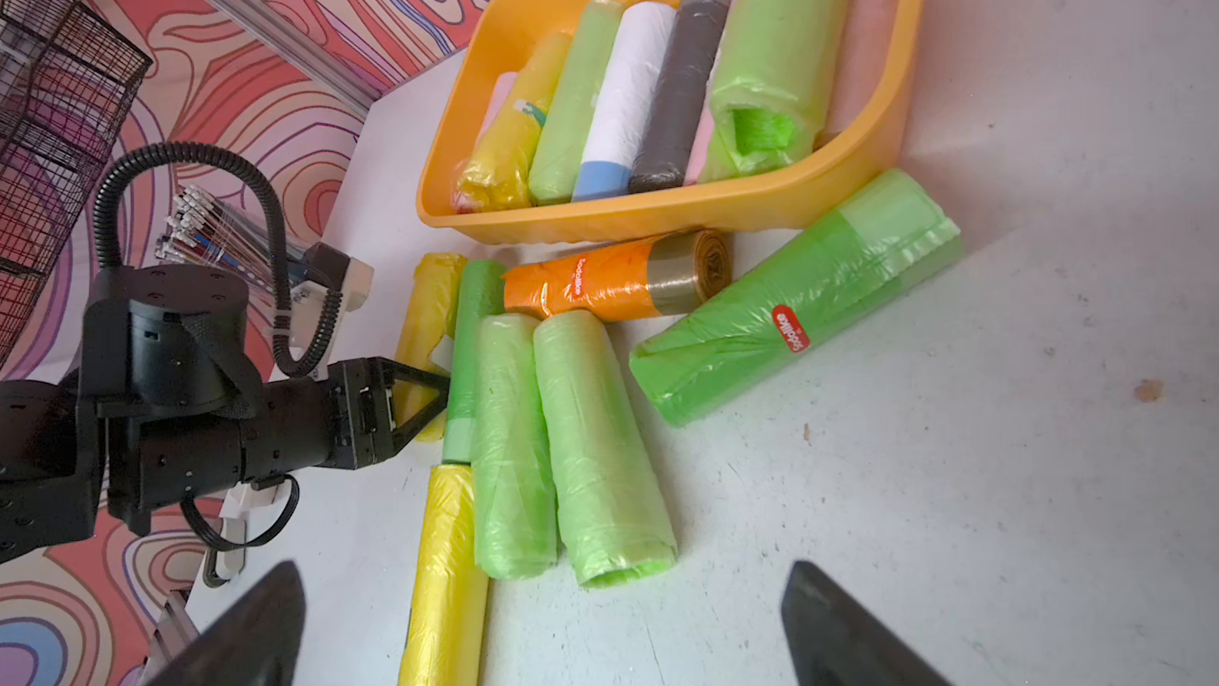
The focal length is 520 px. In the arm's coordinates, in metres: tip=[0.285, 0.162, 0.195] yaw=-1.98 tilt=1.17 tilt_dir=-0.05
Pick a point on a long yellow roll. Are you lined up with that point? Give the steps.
Long yellow roll: pixel (444, 595)
Spot straight below the gripper: (824, 633)
Offset right in the image ≈ -0.203 m
Offset up in the image ≈ 0.020 m
Image right, in the arm's axes = (cos(yaw), sin(yaw)) = (cos(-1.98), sin(-1.98)) = (-0.398, -0.917)
Image up, in the arm's axes = (-sin(yaw), cos(yaw)) = (0.917, -0.398)
Move = offset right * image right + offset up * image up = -0.203 * (-0.398, -0.917) + 0.020 * (0.917, -0.398) = (0.099, 0.178) m
New position = tip + move = (0.285, 0.162) + (0.099, 0.178) = (0.384, 0.340) m
Length of the move = sqrt(0.099^2 + 0.178^2) = 0.204 m
Lined up (within 0.02 m)? 0.204 >= 0.02, so no
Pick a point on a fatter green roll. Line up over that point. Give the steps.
Fatter green roll: pixel (511, 444)
Spot straight below the gripper: (824, 633)
Offset right in the image ≈ -0.137 m
Offset up in the image ≈ 0.090 m
Image right, in the arm's axes = (cos(yaw), sin(yaw)) = (cos(-1.98), sin(-1.98)) = (-0.398, -0.917)
Image up, in the arm's axes = (-sin(yaw), cos(yaw)) = (0.917, -0.398)
Move = offset right * image right + offset up * image up = -0.137 * (-0.398, -0.917) + 0.090 * (0.917, -0.398) = (0.137, 0.090) m
New position = tip + move = (0.285, 0.162) + (0.137, 0.090) = (0.422, 0.252) m
Length of the move = sqrt(0.137^2 + 0.090^2) = 0.164 m
Already lined up (within 0.02 m)? 0.164 >= 0.02, so no
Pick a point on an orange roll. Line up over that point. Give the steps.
Orange roll: pixel (596, 288)
Spot straight below the gripper: (824, 633)
Offset right in the image ≈ -0.074 m
Offset up in the image ≈ 0.168 m
Image right, in the arm's axes = (cos(yaw), sin(yaw)) = (cos(-1.98), sin(-1.98)) = (-0.398, -0.917)
Image up, in the arm's axes = (-sin(yaw), cos(yaw)) = (0.917, -0.398)
Move = offset right * image right + offset up * image up = -0.074 * (-0.398, -0.917) + 0.168 * (0.917, -0.398) = (0.184, 0.001) m
New position = tip + move = (0.285, 0.162) + (0.184, 0.001) = (0.469, 0.163) m
Length of the move = sqrt(0.184^2 + 0.001^2) = 0.184 m
Already lined up (within 0.02 m)? 0.184 >= 0.02, so no
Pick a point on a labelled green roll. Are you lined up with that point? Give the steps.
Labelled green roll: pixel (795, 299)
Spot straight below the gripper: (824, 633)
Offset right in the image ≈ 0.032 m (as if seen from straight overhead; perspective puts the point's pixel left of the landing spot)
Offset up in the image ≈ 0.120 m
Image right, in the arm's axes = (cos(yaw), sin(yaw)) = (cos(-1.98), sin(-1.98)) = (-0.398, -0.917)
Image up, in the arm's axes = (-sin(yaw), cos(yaw)) = (0.917, -0.398)
Move = offset right * image right + offset up * image up = 0.032 * (-0.398, -0.917) + 0.120 * (0.917, -0.398) = (0.097, -0.077) m
New position = tip + move = (0.285, 0.162) + (0.097, -0.077) = (0.382, 0.085) m
Length of the move = sqrt(0.097^2 + (-0.077)^2) = 0.124 m
Lined up (within 0.02 m)? 0.124 >= 0.02, so no
